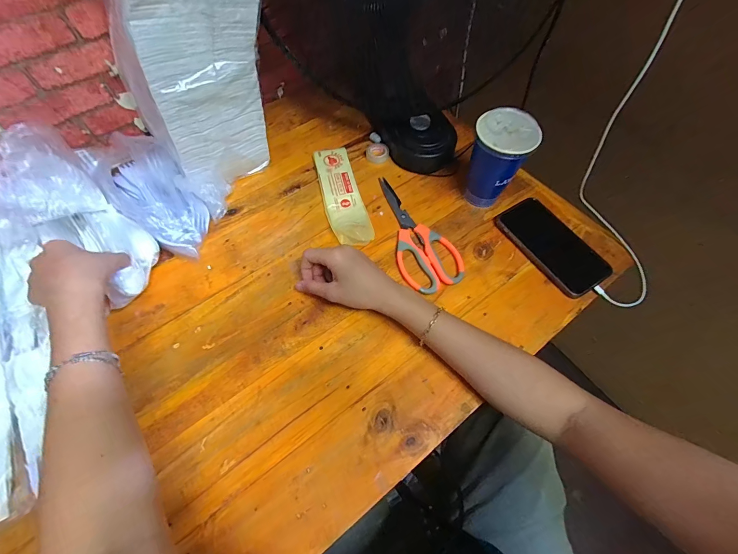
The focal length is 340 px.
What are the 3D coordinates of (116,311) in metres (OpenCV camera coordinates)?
(-0.309, 0.042, 0.410)

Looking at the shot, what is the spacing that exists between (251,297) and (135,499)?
0.783 ft

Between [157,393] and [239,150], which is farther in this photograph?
[239,150]

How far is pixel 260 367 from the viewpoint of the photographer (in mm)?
389

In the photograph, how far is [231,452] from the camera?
34.6 cm

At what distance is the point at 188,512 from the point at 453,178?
53.3 cm

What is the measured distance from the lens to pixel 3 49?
0.376 m

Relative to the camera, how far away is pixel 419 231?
47.4 centimetres

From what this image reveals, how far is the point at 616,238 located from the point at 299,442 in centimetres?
49.5

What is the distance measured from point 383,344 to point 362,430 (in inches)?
3.82

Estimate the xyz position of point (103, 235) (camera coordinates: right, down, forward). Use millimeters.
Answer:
(-336, -52, 424)

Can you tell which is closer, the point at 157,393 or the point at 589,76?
the point at 157,393

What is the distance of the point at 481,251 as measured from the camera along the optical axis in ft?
1.533

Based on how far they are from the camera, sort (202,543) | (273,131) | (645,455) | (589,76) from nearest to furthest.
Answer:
(645,455)
(202,543)
(589,76)
(273,131)

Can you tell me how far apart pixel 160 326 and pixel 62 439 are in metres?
0.196

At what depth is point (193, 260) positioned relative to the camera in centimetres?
44.5

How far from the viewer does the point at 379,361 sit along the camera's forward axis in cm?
39.1

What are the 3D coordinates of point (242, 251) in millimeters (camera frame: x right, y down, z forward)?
(-173, -35, 461)

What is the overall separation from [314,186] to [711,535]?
523 mm

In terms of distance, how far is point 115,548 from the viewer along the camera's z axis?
202 millimetres

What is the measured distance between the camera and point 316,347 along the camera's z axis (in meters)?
0.399

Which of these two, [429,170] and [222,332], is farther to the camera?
[429,170]

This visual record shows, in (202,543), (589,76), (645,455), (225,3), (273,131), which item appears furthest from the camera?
(273,131)
